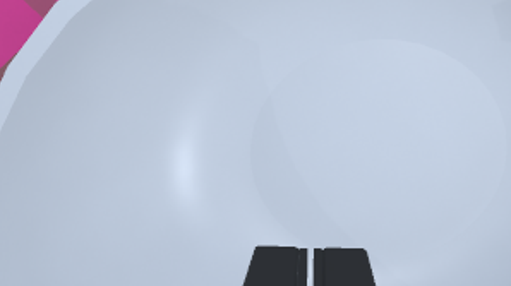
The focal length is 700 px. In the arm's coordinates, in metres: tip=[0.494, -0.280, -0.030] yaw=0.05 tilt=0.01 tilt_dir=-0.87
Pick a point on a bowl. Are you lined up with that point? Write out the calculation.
Bowl: pixel (390, 120)
Where the gripper would land: (313, 132)
Gap right in the picture ~ 0.017 m
Gap up in the picture ~ 0.004 m
Picture right, in the arm's axes = (cos(yaw), sin(yaw)) = (cos(0.05), sin(0.05)) = (0.999, 0.050)
Picture up, in the arm's axes = (-sin(yaw), cos(yaw)) = (-0.050, 0.999)
Move = gap right * picture right + gap up * picture up = 0.017 * (0.999, 0.050) + 0.004 * (-0.050, 0.999) = (0.017, 0.005) m
New position = tip + move = (0.494, -0.280) + (0.017, 0.005) = (0.511, -0.275) m
Length of the move = sqrt(0.017**2 + 0.005**2) = 0.018 m
Lined up (within 0.02 m)? 0.018 < 0.02, so yes
